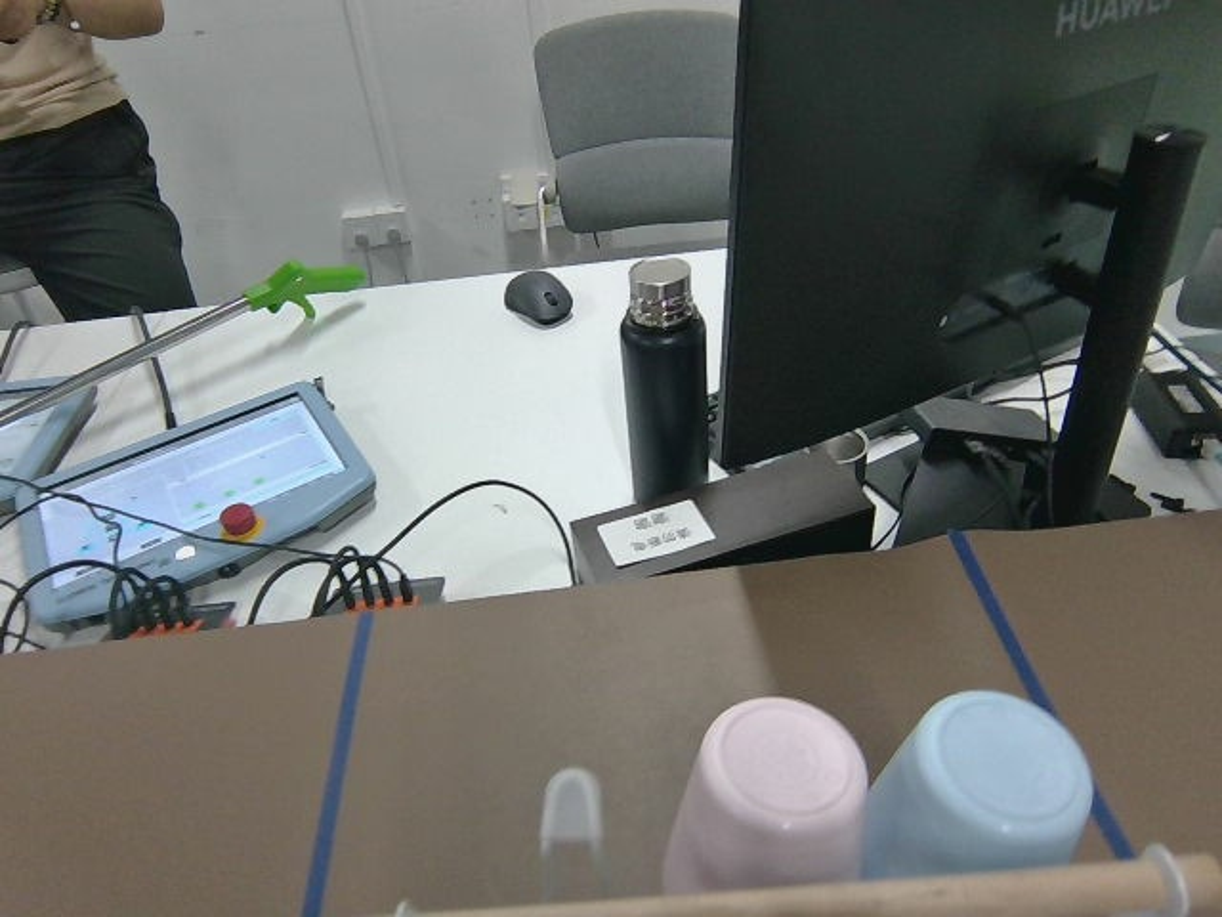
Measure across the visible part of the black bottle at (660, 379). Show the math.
Actual span ≈ 6.5 cm
Edge pixels: (625, 380), (706, 379)
Span in pixels = √((706 − 625)² + (380 − 379)²) = 81 px
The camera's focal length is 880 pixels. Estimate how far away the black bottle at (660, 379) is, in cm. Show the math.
Distance from the camera = focal length × actual span ÷ span in pixels = 880 × 6.5 ÷ 81 = 70.6 cm
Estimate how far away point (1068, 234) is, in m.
0.634
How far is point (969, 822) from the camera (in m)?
0.278
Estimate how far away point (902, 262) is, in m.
0.569
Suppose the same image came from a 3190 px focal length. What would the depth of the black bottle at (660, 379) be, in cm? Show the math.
Distance from the camera = focal length × actual span ÷ span in pixels = 3190 × 6.5 ÷ 81 = 256.0 cm
